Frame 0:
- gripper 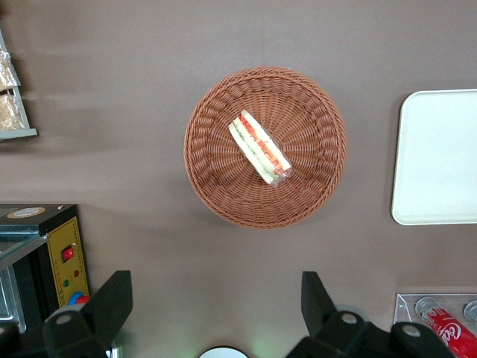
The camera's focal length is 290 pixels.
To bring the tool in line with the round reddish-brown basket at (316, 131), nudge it right.
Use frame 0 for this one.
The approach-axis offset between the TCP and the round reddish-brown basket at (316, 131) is 40.6 centimeters.
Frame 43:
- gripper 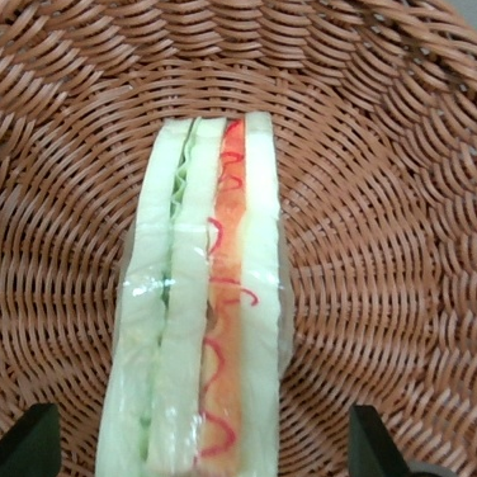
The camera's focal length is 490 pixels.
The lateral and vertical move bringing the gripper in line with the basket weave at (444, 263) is 10.7 centimeters to the right and 3.7 centimeters up.
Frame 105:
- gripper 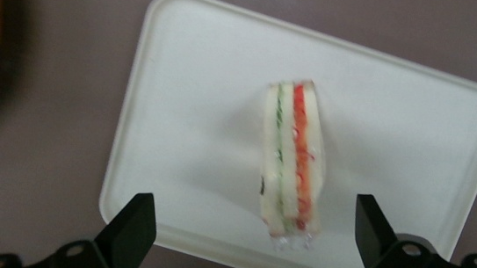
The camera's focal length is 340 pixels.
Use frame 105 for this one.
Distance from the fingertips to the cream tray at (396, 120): 23.4 centimeters.
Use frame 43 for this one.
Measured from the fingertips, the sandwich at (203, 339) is 3.7 centimeters away.
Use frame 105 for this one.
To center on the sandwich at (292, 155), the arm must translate right.
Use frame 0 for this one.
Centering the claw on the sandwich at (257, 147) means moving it 4.4 centimeters to the right and 5.7 centimeters up.
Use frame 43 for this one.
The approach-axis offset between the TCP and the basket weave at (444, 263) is 7.5 centimeters.
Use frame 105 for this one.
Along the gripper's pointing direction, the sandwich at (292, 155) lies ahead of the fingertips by 13.1 centimeters.
